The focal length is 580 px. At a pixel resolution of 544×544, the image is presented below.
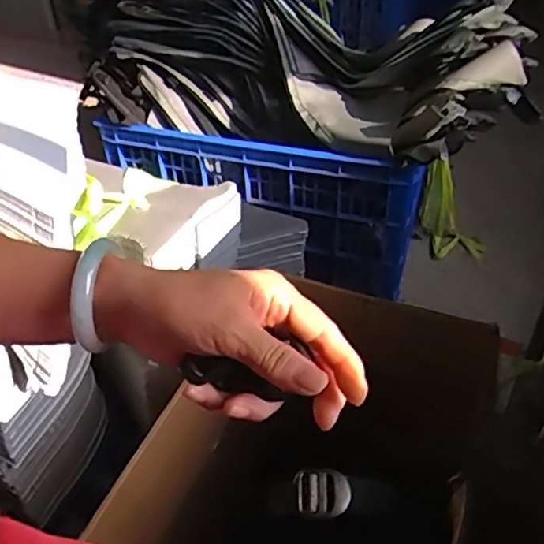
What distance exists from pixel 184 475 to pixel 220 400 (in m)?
0.547

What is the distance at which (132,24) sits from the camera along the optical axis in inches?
55.56

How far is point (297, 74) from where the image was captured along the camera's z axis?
1373 mm

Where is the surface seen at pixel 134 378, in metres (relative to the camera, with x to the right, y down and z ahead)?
(-0.223, 0.172, 0.941)

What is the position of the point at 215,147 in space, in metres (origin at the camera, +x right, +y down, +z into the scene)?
(-0.135, -0.300, 1.370)

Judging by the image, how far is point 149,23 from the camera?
4.589 feet

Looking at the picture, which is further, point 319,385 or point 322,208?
point 322,208

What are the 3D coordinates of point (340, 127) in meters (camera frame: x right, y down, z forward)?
(0.150, -0.318, 1.259)

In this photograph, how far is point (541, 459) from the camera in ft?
3.438

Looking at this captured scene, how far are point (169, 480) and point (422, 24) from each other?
124.9cm

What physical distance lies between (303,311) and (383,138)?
96.2cm

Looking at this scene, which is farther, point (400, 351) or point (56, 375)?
point (400, 351)

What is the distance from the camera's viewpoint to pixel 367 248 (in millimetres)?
1398

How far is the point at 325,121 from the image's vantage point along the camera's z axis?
1.270 meters

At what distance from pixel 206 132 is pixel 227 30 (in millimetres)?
252

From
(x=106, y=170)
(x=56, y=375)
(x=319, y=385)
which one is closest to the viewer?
(x=319, y=385)

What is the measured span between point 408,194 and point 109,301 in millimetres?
1026

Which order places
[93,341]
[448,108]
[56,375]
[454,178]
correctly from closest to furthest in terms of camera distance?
[93,341] → [56,375] → [448,108] → [454,178]

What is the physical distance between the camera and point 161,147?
4.670 ft

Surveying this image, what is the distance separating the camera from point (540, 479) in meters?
1.041

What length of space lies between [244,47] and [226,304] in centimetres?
124.0

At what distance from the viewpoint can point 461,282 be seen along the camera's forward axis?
67.89 inches

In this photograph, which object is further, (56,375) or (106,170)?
(106,170)
